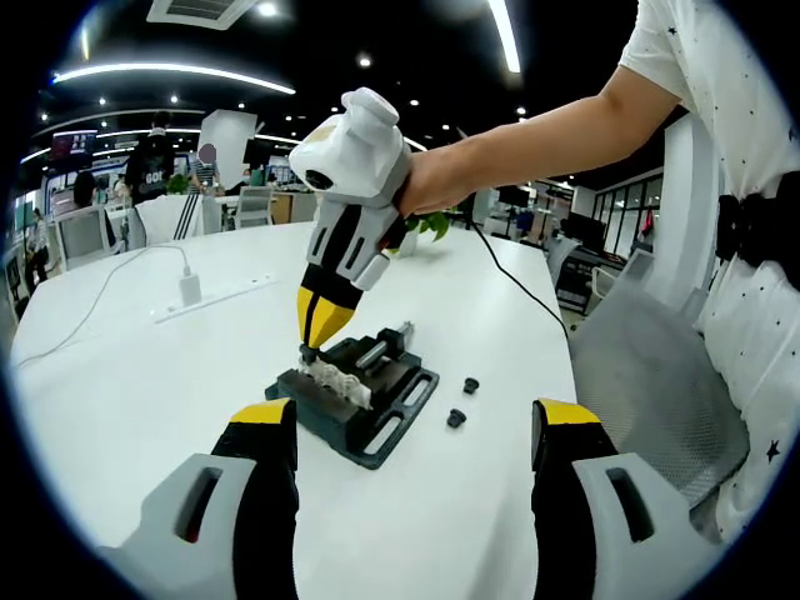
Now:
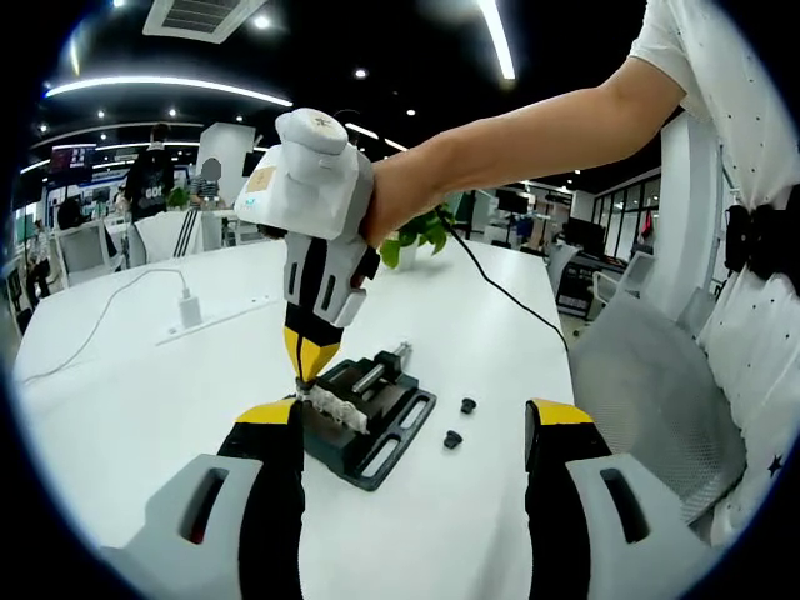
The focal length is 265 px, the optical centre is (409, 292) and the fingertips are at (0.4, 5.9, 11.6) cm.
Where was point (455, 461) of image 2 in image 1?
[459, 441]
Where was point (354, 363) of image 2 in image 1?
[356, 341]
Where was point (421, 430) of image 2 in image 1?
[424, 409]
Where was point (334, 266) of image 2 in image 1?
[365, 229]
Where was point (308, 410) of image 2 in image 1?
[309, 385]
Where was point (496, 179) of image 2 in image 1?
[519, 172]
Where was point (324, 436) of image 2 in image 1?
[326, 409]
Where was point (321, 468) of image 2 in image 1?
[322, 445]
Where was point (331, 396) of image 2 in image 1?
[334, 370]
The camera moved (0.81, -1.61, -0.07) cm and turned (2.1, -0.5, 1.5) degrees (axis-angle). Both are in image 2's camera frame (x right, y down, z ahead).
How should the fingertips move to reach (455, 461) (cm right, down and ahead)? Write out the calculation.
Match in image 1: (459, 441)
Lens distortion: too large to triangulate
Depth ≈ 21.7 cm
Right of the camera ≈ 4.5 cm
Down from the camera ≈ 16.4 cm
Offset = (right, down, depth) - fingertips = (4.5, 16.4, 21.7) - (0.4, 5.9, 11.6) = (4.1, 10.5, 10.1) cm
Is that point where the fingertips would close? no
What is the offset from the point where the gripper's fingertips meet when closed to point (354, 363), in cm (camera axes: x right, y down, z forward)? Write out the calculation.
Match in image 1: (356, 341)
Lens distortion: too large to triangulate
Depth ≈ 34.4 cm
Right of the camera ≈ -7.5 cm
Down from the camera ≈ 9.6 cm
Offset = (right, down, depth) - fingertips = (-7.5, 9.6, 34.4) - (0.4, 5.9, 11.6) = (-7.9, 3.7, 22.8) cm
Is that point where the fingertips would close? no
